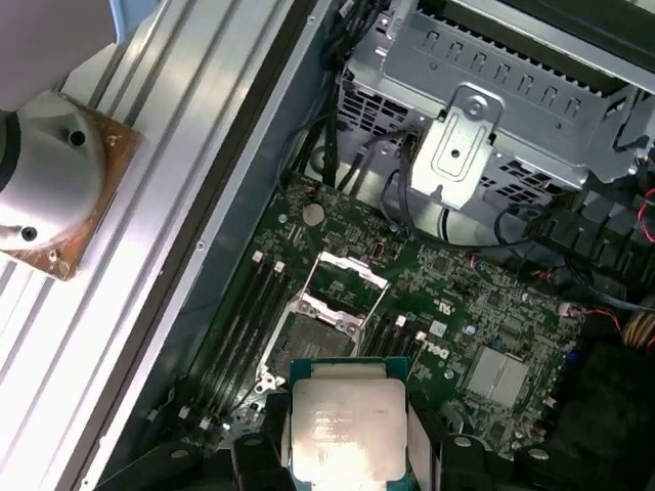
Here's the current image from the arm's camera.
Input: Please report the distance between the lens and the dark square socket at (315, 340). Reply in plain English.
Output: The camera is 360 mm from the dark square socket at (315, 340).
Input: The point at (305, 87) — depth? Reply in plain English.
Output: I'd estimate 301 mm.
Input: the depth at the cpu at (346, 430)? Reply in plain English.
Output: It's about 151 mm away.
Input: How far back from the lens is the point at (381, 183)? Reply in plain English.
Output: I'd estimate 385 mm.
Input: how far away is the dark square socket at (315, 340) from the point at (447, 450)
Reply in plain English.
Output: Estimated: 260 mm.
Input: What's the distance from my viewpoint to the point at (264, 353)? Reply in plain English.
Output: Maybe 361 mm.
